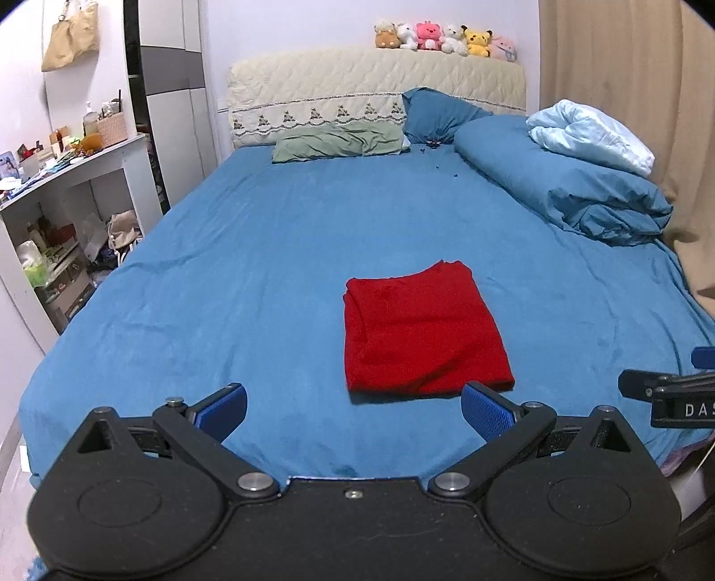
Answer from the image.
If you measured from the camera, how much farther would the blue pillow seen at (436,114) be than the light blue blanket seen at (590,134) in centimetres? Return JSON.
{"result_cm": 87.0}
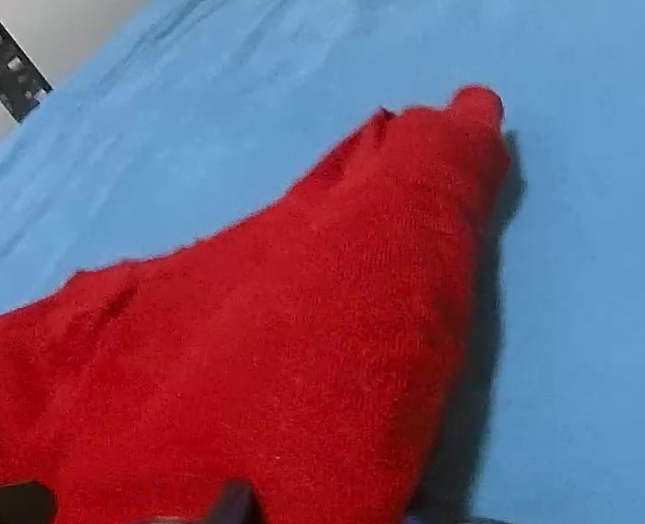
If you measured from the camera, how much farther would pixel (30,27) be than pixel (395,61) in centimetres? Return JSON.
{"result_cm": 81.3}
